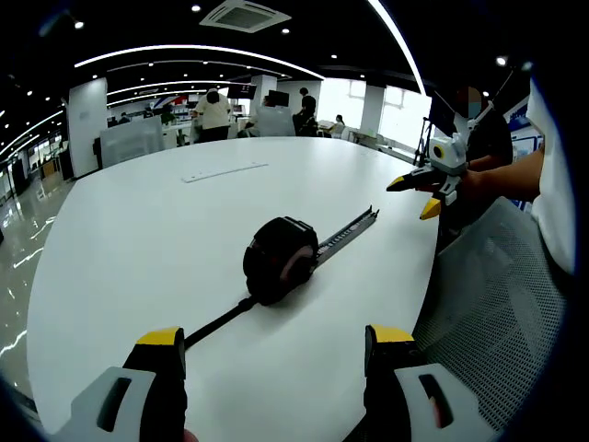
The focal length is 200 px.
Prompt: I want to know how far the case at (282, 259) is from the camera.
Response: Approx. 7.0 in

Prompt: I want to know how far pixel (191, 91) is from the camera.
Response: Approx. 191.3 in

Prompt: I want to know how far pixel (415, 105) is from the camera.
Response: Approx. 128.1 in

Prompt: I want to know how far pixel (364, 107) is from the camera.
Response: Approx. 165.5 in

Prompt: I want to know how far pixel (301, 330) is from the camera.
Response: Approx. 7.2 in

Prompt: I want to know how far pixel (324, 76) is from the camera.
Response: Approx. 180.7 in

